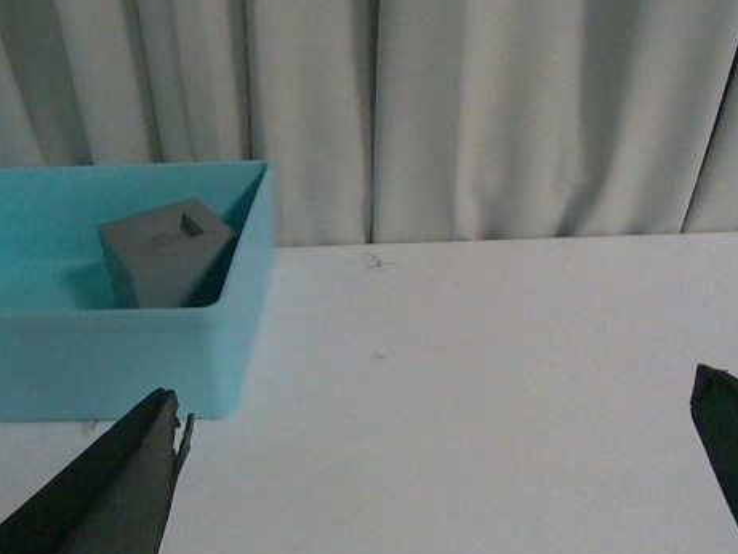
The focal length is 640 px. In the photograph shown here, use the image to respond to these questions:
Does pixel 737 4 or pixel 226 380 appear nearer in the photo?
pixel 226 380

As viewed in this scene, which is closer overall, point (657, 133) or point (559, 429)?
point (559, 429)

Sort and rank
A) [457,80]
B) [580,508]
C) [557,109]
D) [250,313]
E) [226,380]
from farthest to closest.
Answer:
[557,109] → [457,80] → [250,313] → [226,380] → [580,508]

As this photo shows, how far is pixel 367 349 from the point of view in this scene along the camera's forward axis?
0.53 meters

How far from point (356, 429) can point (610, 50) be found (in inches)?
15.33

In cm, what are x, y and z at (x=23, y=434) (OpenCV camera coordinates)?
(-24.7, 11.2, 45.2)

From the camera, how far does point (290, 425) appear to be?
1.503ft

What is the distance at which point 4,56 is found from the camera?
536 millimetres

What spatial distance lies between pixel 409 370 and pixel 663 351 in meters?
0.21

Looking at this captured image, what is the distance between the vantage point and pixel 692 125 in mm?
583

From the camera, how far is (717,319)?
1.808 ft

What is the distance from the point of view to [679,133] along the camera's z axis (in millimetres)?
591

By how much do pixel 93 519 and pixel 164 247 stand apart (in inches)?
17.42

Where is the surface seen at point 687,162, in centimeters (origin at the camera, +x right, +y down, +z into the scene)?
(30.5, -11.0, 60.9)

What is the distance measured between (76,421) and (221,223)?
185mm

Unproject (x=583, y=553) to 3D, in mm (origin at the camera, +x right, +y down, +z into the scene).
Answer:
(123, 159, 374)

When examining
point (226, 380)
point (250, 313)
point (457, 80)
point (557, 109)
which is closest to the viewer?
point (226, 380)

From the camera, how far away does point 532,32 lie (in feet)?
1.77

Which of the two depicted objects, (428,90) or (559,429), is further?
(428,90)

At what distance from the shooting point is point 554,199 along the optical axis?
649mm

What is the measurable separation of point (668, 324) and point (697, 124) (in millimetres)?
189

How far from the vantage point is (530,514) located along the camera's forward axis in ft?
1.30

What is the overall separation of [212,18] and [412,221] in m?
0.27
